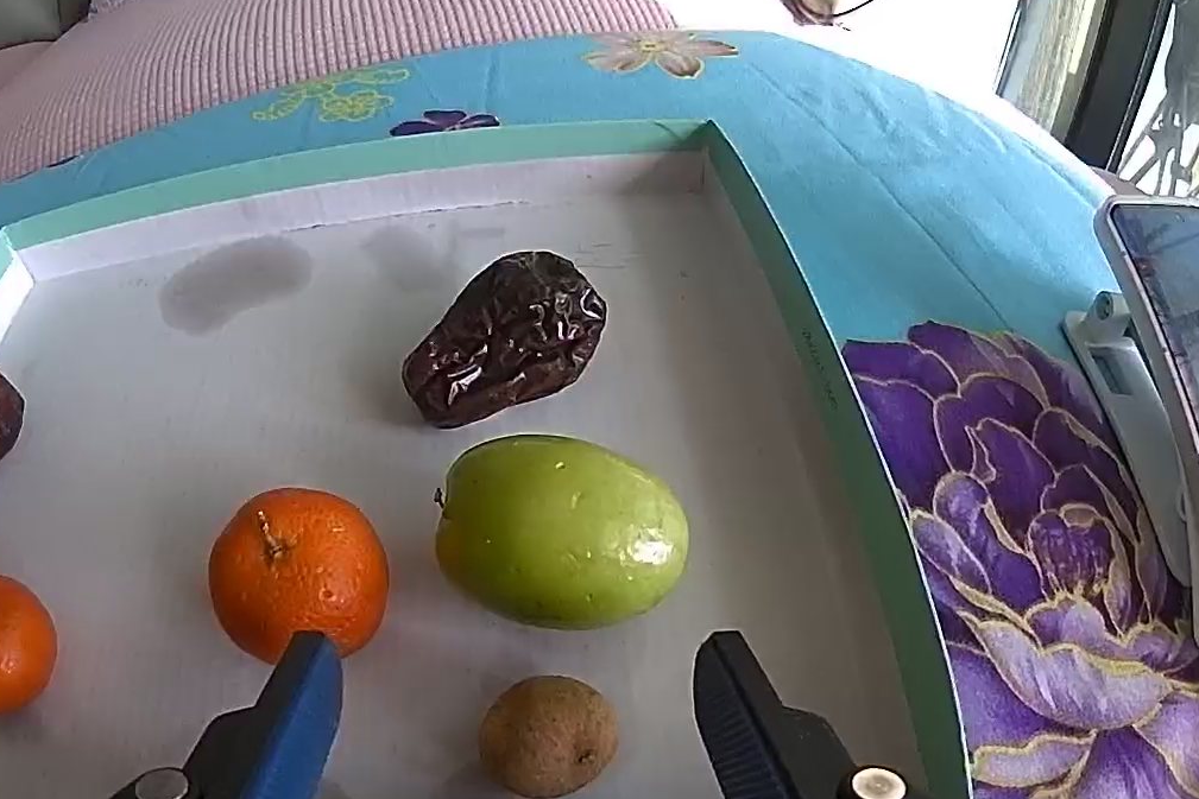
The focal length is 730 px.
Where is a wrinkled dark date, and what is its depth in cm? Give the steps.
Location: (506, 354)
Edges: (421, 415), (586, 278)
Size in pixels = sqrt((586 - 421)**2 + (415 - 278)**2) = 214 px
True size ~ 5.4 cm
Distance from the camera = focal length * true size / size in pixels = 730 * 5.4 / 214 = 18.4 cm
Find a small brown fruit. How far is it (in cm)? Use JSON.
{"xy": [549, 734], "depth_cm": 12.6}
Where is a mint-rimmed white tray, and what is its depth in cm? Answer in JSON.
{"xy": [348, 157], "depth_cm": 23.9}
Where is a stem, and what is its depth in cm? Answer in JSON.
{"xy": [277, 550], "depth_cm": 13.9}
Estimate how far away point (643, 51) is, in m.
0.339
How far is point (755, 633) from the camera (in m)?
0.153
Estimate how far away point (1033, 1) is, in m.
0.400
